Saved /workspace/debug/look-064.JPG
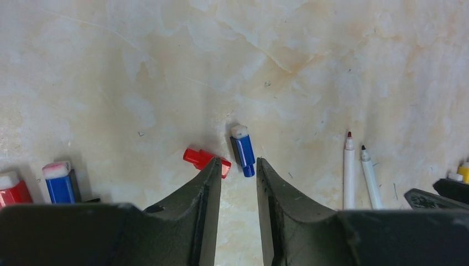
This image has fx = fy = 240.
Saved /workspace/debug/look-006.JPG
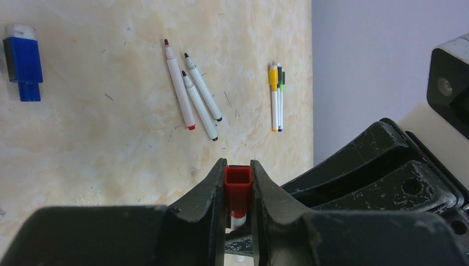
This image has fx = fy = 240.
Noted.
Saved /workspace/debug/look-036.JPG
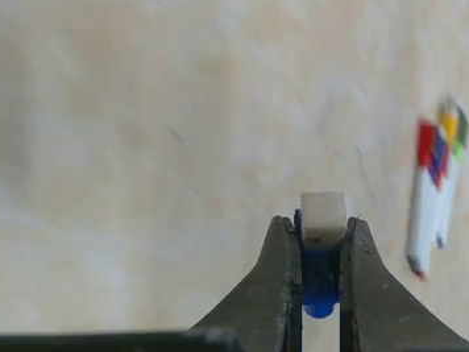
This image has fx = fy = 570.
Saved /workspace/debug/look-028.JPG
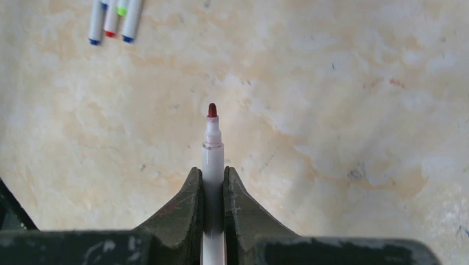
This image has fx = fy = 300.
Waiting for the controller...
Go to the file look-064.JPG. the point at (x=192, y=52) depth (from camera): 16.4cm.
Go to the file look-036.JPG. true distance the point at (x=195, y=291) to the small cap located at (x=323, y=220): 13.3cm.
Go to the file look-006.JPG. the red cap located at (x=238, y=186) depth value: 11.2cm.
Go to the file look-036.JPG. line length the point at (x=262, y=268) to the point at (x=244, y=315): 2.3cm.
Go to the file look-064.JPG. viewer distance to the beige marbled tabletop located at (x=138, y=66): 15.3cm.
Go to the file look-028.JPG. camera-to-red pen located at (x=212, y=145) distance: 11.7cm.
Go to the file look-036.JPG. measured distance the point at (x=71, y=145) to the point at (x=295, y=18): 12.9cm.
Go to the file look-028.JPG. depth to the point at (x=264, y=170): 20.3cm.
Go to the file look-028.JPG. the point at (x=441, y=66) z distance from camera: 15.4cm.
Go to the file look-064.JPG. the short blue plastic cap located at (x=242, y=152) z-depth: 17.9cm.
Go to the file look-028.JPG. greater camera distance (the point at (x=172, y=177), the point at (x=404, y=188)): The point at (x=172, y=177).
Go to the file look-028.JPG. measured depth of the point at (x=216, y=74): 21.6cm.
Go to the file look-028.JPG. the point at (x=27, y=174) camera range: 34.3cm.
